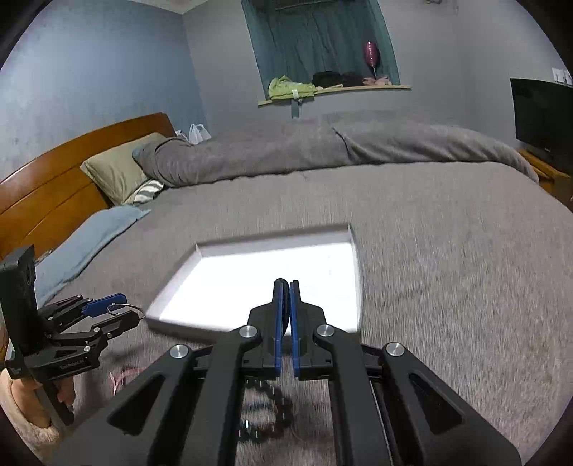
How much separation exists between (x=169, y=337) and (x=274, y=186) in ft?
1.758

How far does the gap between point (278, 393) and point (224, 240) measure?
28.4cm

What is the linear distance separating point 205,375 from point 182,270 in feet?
1.098

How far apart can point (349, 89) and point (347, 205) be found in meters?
1.997

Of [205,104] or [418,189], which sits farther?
[205,104]

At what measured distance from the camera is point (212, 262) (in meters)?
0.392

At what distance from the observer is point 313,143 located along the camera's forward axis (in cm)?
74.3

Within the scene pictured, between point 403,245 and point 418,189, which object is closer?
point 403,245

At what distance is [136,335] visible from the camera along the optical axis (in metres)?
0.253

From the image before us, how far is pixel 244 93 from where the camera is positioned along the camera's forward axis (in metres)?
1.994

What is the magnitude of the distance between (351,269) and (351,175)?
0.409 metres

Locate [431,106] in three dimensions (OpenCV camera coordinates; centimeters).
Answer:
(152.2, -132.8, 161.0)

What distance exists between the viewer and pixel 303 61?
212.2 centimetres

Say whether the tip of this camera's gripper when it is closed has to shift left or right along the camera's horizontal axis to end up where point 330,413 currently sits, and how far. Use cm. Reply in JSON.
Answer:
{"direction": "right", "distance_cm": 3.7}

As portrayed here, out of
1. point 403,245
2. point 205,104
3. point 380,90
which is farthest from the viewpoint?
point 205,104

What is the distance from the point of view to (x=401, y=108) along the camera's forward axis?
1.741 metres

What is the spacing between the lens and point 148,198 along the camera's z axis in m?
0.959

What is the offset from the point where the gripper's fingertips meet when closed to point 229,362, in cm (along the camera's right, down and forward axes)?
(-1.9, 0.5, -6.7)

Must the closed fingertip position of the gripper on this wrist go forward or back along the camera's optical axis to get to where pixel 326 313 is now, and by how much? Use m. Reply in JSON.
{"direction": "forward", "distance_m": 0.108}

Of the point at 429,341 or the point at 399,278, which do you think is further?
the point at 399,278

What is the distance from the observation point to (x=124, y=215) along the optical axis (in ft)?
2.385

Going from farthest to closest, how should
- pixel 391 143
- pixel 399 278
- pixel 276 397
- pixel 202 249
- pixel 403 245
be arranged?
1. pixel 391 143
2. pixel 202 249
3. pixel 403 245
4. pixel 399 278
5. pixel 276 397

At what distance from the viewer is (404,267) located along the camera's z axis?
0.259m

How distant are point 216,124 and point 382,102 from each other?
1.836m

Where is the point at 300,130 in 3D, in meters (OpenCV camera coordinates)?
(0.081, -0.516, 1.004)

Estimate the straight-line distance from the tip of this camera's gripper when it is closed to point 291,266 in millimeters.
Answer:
199

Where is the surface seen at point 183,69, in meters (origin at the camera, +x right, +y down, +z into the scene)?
(-1.101, -1.814, 1.724)
